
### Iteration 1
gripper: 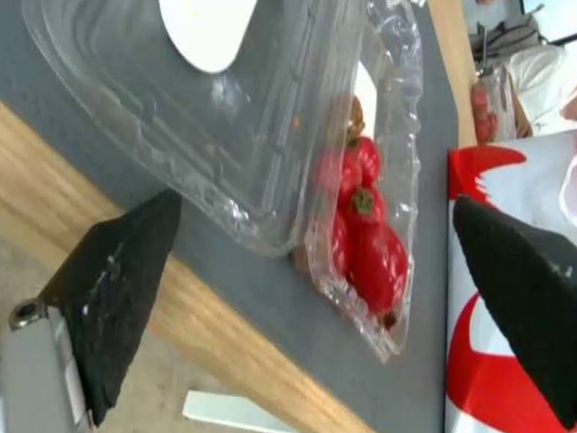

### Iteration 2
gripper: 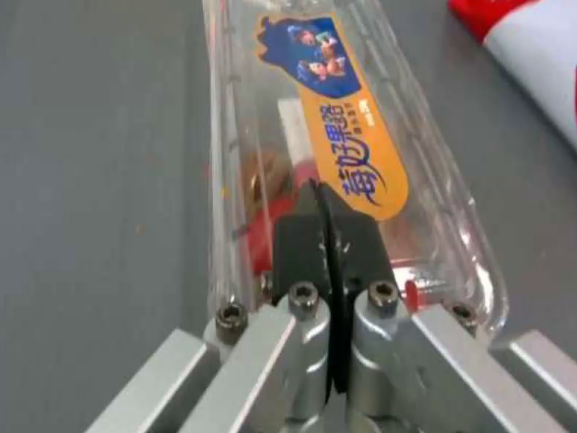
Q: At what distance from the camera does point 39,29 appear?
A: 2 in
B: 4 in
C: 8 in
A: C: 8 in
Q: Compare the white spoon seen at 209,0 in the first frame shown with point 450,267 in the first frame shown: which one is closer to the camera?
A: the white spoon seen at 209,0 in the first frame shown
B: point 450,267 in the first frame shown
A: A: the white spoon seen at 209,0 in the first frame shown
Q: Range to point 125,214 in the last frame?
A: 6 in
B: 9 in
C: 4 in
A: A: 6 in
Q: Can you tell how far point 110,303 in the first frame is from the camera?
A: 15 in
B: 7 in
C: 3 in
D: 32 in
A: C: 3 in
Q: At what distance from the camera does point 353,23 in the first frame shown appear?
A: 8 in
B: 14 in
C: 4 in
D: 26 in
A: A: 8 in
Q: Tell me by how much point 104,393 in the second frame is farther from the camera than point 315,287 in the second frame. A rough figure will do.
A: 1 in
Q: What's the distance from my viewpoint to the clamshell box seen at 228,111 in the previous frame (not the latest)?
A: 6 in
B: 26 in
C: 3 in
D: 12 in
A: A: 6 in
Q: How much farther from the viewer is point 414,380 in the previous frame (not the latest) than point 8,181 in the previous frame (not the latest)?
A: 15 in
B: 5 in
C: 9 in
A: C: 9 in
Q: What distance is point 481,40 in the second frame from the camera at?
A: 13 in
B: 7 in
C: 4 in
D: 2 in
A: A: 13 in
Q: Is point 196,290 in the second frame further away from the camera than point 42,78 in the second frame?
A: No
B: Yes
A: A: No
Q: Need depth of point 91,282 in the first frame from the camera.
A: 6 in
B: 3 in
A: B: 3 in
